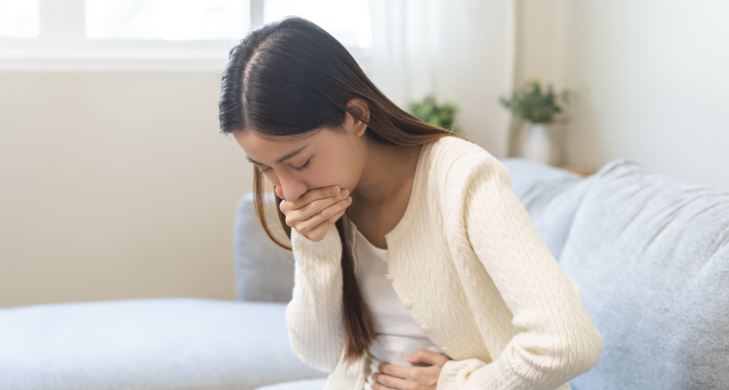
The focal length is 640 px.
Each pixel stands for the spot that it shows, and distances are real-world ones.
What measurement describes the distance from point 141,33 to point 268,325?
1453mm

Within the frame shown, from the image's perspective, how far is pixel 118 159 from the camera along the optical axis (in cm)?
255

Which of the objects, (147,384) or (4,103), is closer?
(147,384)

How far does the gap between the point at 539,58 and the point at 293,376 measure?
188 cm

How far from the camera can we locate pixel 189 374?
150 centimetres

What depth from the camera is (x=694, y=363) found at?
0.93 meters

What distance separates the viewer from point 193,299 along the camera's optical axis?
207 cm

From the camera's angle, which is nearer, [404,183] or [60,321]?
[404,183]

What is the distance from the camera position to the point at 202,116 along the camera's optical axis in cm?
261

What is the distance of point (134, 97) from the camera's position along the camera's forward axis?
2535mm

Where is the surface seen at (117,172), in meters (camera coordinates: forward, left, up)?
(2.56, 0.99, 0.09)

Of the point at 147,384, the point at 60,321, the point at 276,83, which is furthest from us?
the point at 60,321

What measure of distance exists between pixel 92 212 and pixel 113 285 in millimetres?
317

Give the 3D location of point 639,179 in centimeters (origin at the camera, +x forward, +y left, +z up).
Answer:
(133, -58, 3)

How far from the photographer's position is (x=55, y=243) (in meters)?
2.54

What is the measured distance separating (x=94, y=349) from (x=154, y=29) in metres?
1.50

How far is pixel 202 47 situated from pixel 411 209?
192 centimetres

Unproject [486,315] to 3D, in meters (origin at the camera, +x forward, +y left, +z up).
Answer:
(0.94, -0.18, -0.18)

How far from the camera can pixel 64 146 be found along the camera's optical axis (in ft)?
8.20

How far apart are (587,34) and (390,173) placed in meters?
1.76

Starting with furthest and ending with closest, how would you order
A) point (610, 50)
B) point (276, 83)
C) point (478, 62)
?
1. point (478, 62)
2. point (610, 50)
3. point (276, 83)

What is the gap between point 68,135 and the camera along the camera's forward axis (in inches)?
98.3

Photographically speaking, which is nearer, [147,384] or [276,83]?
[276,83]
